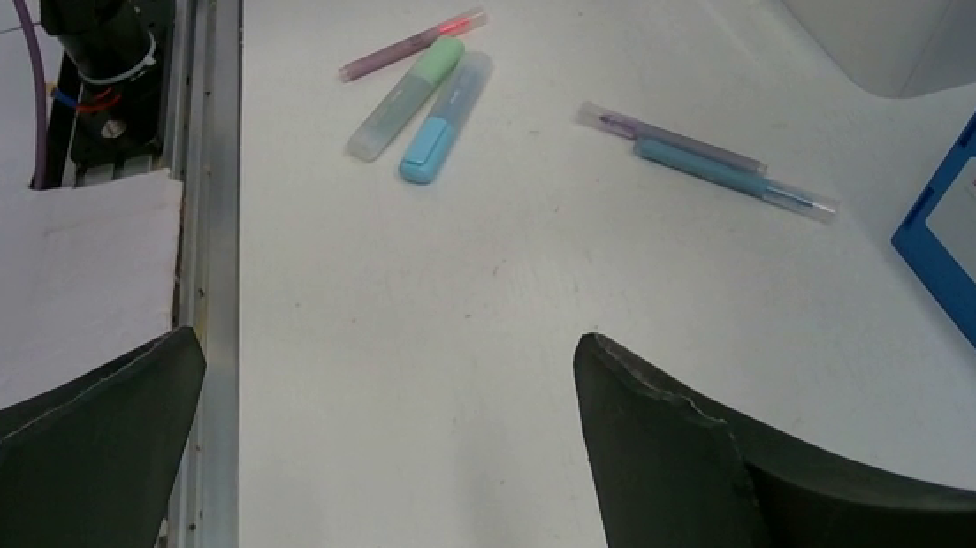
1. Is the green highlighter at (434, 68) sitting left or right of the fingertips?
Should be right.
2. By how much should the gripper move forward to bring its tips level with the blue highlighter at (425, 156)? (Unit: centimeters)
25.6 centimeters ahead.
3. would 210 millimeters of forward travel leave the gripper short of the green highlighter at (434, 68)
yes
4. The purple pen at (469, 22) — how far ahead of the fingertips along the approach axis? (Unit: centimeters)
Still 40.1 centimeters.
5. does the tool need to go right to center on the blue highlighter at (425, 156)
yes
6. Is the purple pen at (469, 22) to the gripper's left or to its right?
The answer is right.
